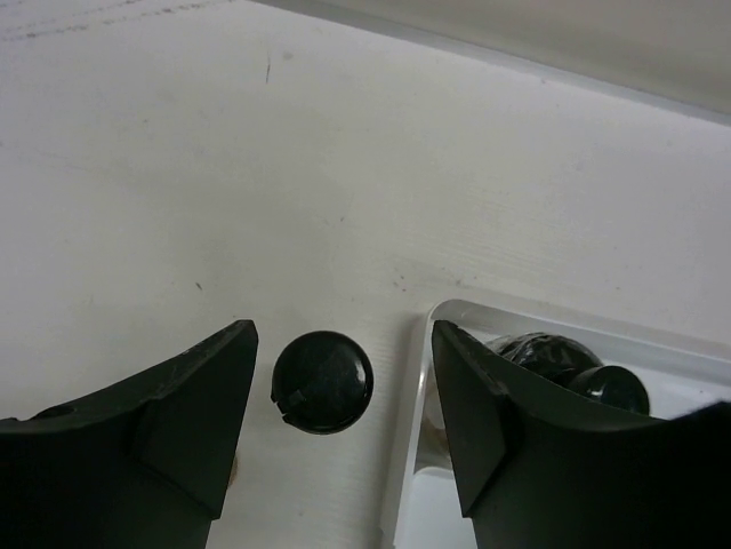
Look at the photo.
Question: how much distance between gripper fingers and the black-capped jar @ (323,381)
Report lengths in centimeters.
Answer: 3.9 cm.

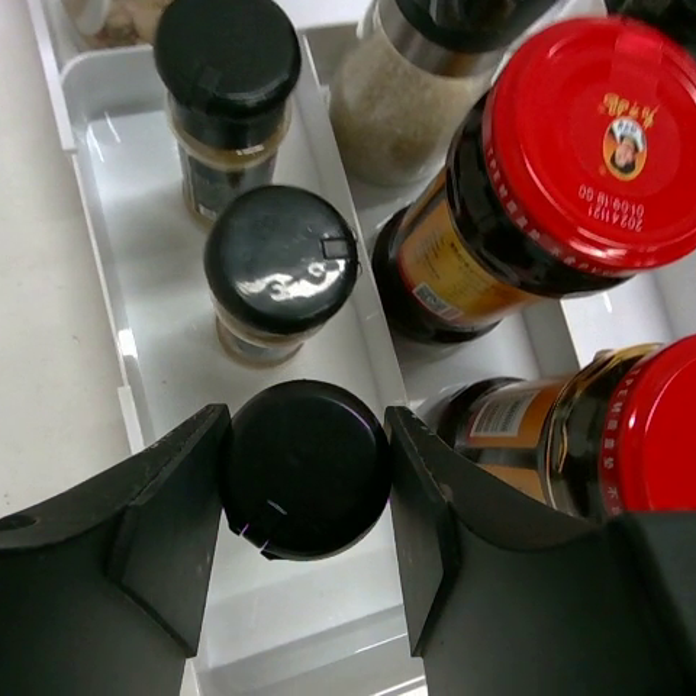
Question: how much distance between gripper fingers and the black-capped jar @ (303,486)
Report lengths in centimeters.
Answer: 2.8 cm.

